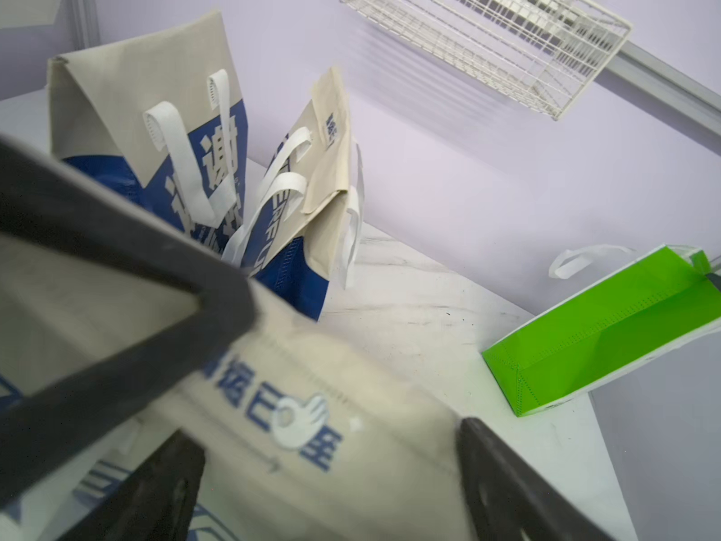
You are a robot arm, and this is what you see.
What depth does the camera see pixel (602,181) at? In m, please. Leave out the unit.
0.535

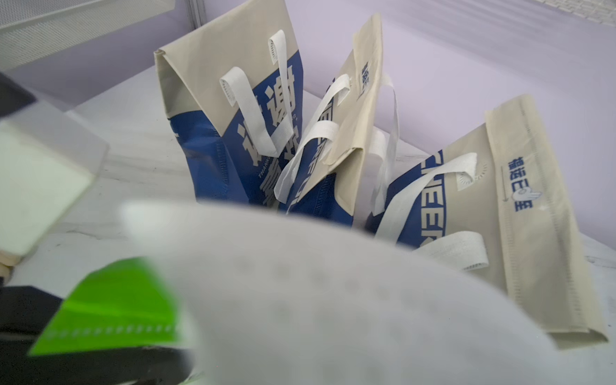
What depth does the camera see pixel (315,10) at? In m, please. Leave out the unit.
0.498

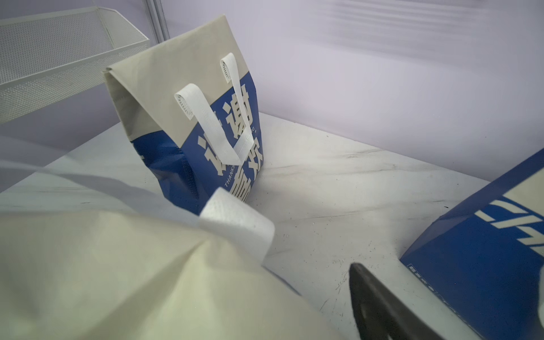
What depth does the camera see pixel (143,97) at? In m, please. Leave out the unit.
0.165

